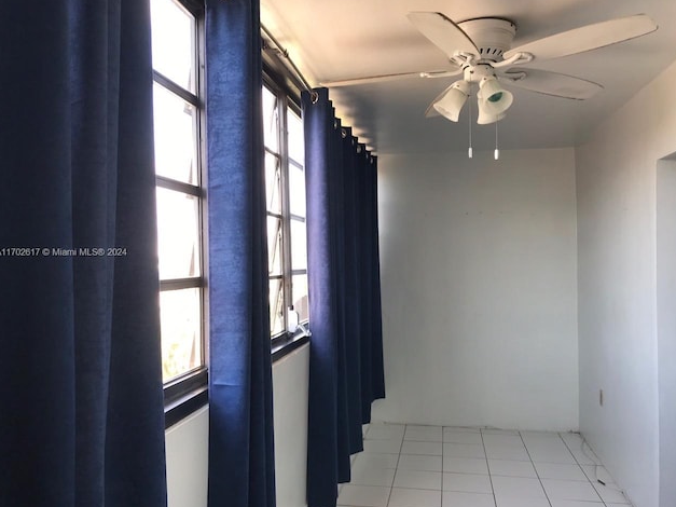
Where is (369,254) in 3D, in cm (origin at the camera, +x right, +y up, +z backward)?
(24, 0, -389)

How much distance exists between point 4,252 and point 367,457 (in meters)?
3.55

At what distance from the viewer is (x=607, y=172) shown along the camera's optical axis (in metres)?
3.53

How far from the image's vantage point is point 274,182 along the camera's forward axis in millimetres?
2563

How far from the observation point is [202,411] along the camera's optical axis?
4.86 ft

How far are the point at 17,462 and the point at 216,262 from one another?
84 centimetres

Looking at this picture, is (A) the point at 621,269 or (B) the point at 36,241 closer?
(B) the point at 36,241

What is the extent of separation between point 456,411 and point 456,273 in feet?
3.94

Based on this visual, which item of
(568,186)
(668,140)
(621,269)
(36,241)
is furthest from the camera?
(568,186)

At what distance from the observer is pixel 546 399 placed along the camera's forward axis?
4.34 metres

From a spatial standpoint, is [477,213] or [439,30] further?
[477,213]

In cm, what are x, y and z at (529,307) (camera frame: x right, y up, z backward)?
(163, -46, -437)

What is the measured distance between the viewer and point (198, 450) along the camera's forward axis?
1469 mm

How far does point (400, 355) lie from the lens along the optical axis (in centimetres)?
456

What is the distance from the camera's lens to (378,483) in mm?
3345

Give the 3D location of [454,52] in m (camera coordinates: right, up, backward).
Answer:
(0.40, 0.69, -1.77)

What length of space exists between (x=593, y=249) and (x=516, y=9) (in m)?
2.51

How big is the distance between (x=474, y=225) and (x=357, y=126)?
155 cm

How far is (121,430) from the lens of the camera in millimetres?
960

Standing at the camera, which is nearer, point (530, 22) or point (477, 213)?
point (530, 22)

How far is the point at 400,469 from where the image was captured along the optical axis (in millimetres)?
3566

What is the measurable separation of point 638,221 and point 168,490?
2.82m

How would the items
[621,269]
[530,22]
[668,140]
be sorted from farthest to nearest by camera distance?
1. [621,269]
2. [668,140]
3. [530,22]
